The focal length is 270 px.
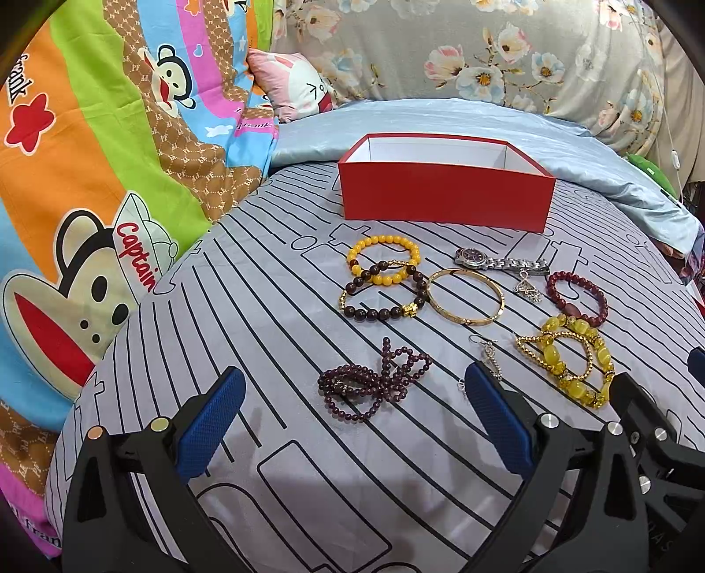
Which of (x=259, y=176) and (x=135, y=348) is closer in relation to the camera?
(x=135, y=348)

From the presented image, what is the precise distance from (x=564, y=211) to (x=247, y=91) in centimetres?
85.3

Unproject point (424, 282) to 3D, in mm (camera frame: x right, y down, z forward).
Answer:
(54, -3, 197)

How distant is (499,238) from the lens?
0.790 feet

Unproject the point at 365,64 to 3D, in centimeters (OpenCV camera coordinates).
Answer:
(5.7, -95.4, 87.5)

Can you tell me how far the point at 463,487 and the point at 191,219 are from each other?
0.415m

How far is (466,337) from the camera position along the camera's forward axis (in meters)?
0.165

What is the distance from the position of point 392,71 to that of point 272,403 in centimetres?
125.6

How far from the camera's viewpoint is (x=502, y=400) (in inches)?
3.06

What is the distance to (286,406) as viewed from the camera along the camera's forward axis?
0.465ft

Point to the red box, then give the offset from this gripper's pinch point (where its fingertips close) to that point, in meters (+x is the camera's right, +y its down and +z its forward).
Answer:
[445,194], offset (0.092, -0.125, 0.115)

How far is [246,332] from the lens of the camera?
186 millimetres

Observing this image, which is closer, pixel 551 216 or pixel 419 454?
pixel 419 454

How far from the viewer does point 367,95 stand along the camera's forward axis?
3.281 ft

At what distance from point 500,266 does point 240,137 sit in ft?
1.868

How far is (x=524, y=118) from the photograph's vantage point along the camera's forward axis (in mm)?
755

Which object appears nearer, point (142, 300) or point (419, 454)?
point (419, 454)

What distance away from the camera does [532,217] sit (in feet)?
0.770
